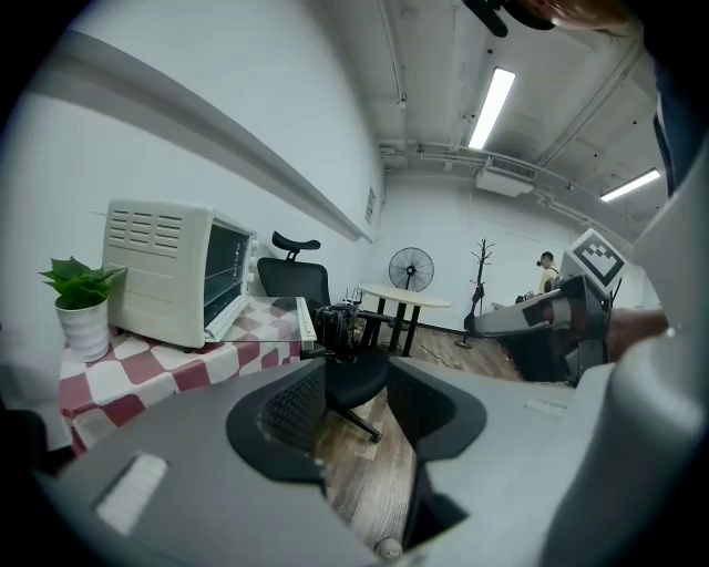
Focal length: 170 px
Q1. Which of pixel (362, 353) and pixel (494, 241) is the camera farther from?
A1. pixel (494, 241)

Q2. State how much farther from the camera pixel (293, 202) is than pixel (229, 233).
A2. roughly 69.2 cm

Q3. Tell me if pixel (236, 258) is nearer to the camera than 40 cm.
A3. no

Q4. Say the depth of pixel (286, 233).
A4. roughly 118.2 cm

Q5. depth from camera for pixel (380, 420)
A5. roughly 87.1 cm

